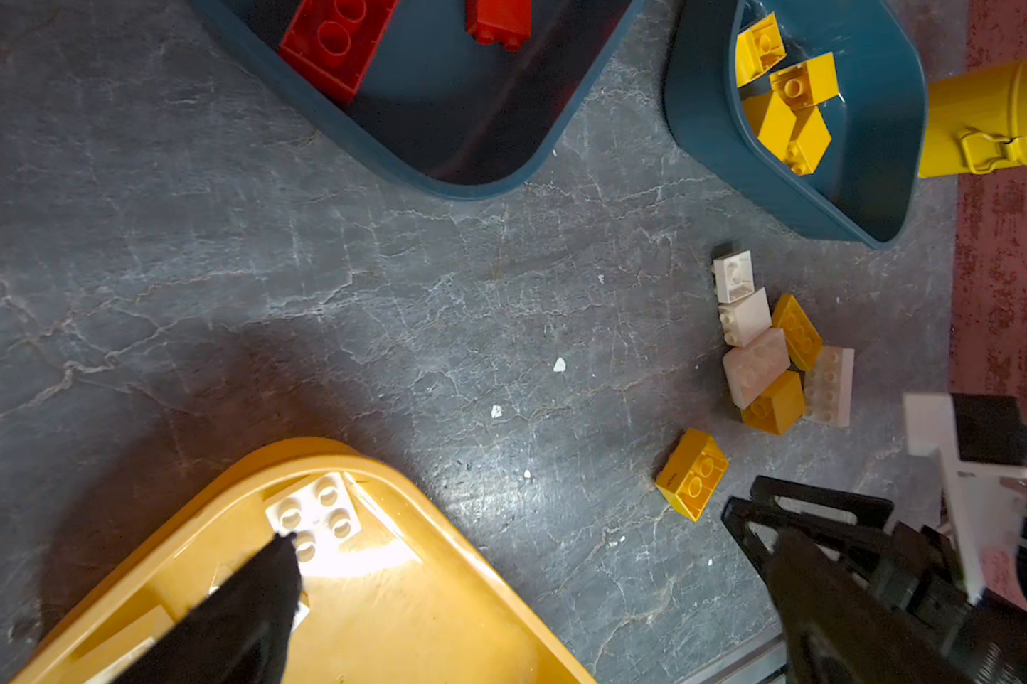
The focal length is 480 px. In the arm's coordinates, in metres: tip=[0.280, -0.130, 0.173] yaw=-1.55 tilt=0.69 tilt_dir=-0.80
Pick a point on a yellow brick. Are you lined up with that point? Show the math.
Yellow brick: pixel (694, 468)
Where the gripper would land if it went straight down: (357, 393)
Offset right in the picture ~ 0.219 m
Offset up in the picture ~ -0.072 m
Picture right, in the arm's axes = (cos(yaw), sin(yaw)) = (cos(-1.55), sin(-1.55)) = (0.021, -1.000)
Picture up, in the arm's axes = (-sin(yaw), cos(yaw)) = (1.000, 0.021)
Move = offset right * picture right + offset up * picture up = 0.219 * (0.021, -1.000) + (-0.072) * (1.000, 0.021) = (-0.067, -0.221) m
Target = tip + move = (0.280, -0.130) + (-0.067, -0.221) = (0.213, -0.351) m
Length of the move = sqrt((-0.067)**2 + (-0.221)**2) = 0.231 m
Lined up (within 0.02 m)? 0.231 >= 0.02, so no
